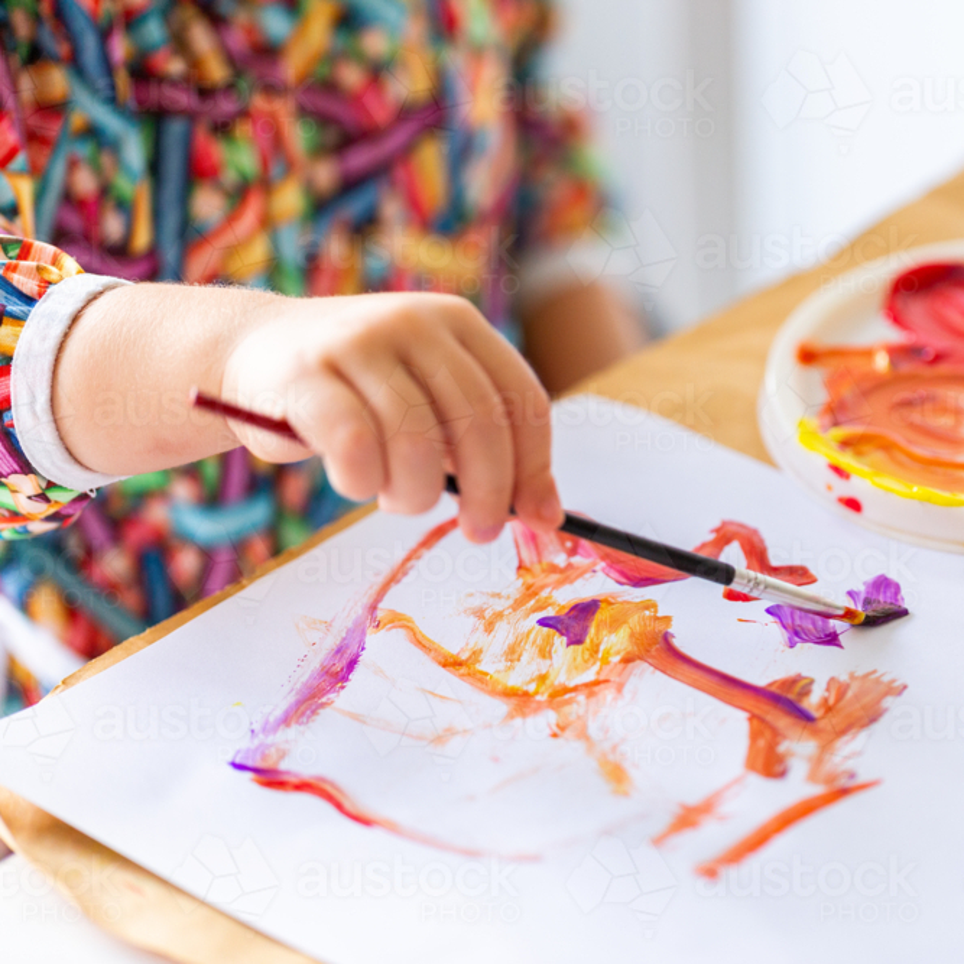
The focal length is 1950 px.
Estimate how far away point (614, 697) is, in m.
0.454
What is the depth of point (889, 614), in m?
0.477
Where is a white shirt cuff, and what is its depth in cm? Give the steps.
Location: (42, 379)
Edge pixels: (45, 477), (57, 283)
Span in the image = √((57 - 45)² + (477 - 283)²) = 194 px
Real span ≈ 4.8 cm
Depth = focal length · real span / span in the image = 1950 · 4.8 / 194 = 48.2 cm
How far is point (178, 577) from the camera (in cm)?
63.9
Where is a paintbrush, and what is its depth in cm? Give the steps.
Location: (630, 539)
Edge pixels: (191, 401), (902, 614)
Span in the image = √((902 - 191)² + (614 - 401)²) = 742 px
Real span ≈ 18.3 cm
Depth = focal length · real span / span in the image = 1950 · 18.3 / 742 = 48.1 cm
